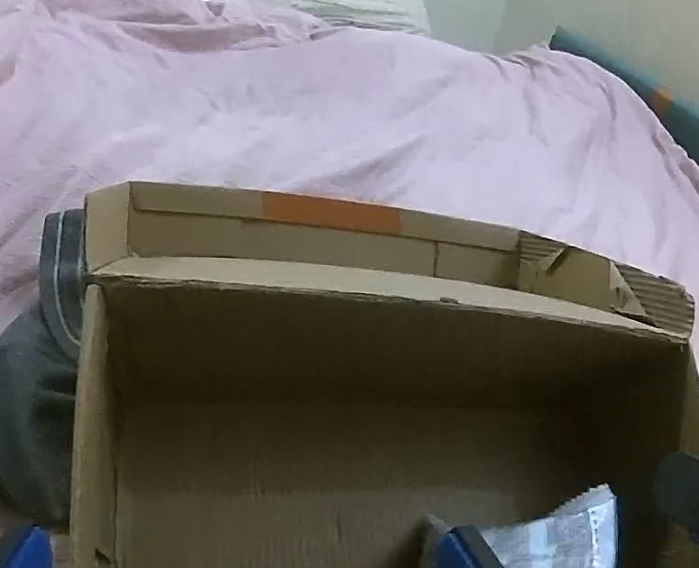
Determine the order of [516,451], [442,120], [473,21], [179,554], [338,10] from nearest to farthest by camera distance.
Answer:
[179,554] < [516,451] < [442,120] < [338,10] < [473,21]

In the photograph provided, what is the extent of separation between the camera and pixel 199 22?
0.825m

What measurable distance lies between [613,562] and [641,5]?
4.895 feet

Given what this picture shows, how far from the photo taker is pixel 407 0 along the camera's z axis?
4.681 feet

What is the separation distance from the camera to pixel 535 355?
24.4cm

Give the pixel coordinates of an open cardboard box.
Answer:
(94,525)

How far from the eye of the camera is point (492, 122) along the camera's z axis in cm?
85.7

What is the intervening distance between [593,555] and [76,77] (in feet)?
2.205

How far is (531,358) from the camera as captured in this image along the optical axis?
24.5 cm

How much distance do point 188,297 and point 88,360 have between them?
0.039 m

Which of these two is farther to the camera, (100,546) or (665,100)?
(665,100)

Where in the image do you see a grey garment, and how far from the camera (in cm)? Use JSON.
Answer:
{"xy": [13, 417], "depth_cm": 23.3}

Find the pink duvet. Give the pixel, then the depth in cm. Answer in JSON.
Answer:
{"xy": [238, 102], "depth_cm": 71.5}

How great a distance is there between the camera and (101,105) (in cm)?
56.1

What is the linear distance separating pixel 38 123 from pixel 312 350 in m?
0.417

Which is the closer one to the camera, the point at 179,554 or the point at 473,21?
the point at 179,554

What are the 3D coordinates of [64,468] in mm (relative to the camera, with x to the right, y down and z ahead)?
(-132, 84, 224)

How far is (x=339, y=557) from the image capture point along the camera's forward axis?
0.767ft

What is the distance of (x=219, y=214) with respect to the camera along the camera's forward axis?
34.1 centimetres

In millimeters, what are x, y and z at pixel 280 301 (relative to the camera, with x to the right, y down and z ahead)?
(-23, 6, 183)
